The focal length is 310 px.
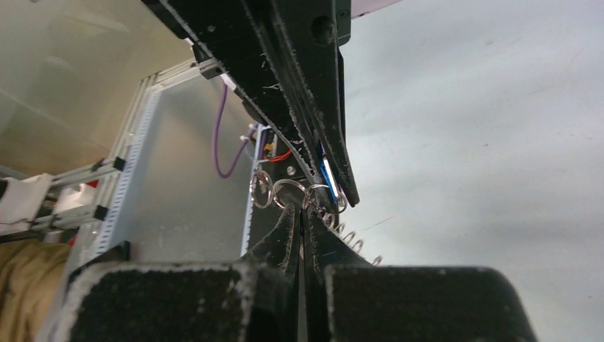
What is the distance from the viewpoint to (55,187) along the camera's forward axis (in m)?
0.78

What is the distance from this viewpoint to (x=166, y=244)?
538 millimetres

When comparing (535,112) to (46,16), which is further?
(46,16)

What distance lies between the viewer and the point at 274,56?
100mm

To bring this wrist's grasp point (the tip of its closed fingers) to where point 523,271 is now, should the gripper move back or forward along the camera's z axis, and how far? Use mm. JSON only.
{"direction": "forward", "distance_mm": 153}

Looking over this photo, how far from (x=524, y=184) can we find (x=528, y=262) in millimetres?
87

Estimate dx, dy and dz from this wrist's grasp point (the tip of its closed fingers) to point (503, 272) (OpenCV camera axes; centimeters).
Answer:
(20.3, 8.5, 15.9)

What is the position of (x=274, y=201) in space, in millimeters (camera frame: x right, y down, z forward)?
(-46, 46, 472)

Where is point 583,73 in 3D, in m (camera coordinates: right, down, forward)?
(0.334, -0.119, 0.363)

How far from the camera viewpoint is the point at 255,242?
450mm

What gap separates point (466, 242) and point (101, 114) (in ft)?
4.60

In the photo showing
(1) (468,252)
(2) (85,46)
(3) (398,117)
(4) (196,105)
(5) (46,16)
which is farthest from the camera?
(2) (85,46)

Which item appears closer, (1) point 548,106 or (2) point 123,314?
(2) point 123,314

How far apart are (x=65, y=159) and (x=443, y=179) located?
172.9 cm

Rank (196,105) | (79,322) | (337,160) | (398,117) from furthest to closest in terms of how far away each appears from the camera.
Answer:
(196,105) → (398,117) → (337,160) → (79,322)

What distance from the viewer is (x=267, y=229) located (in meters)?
0.45

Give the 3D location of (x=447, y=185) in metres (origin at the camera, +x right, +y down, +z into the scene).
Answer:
(0.175, 0.016, 0.373)

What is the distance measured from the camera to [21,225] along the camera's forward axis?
0.73m

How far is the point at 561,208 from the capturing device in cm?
31.2

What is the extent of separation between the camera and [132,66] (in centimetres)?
102.0

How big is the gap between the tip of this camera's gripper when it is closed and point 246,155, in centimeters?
42.1

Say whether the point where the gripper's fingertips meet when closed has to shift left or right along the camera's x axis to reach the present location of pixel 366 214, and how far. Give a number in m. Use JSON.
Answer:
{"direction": "right", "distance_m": 0.082}

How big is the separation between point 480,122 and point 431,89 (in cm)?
8.9

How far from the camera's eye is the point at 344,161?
12.5 centimetres

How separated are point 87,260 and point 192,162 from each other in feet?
0.95

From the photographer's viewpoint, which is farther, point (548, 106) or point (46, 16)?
point (46, 16)

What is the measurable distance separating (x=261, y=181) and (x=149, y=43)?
67.0 cm
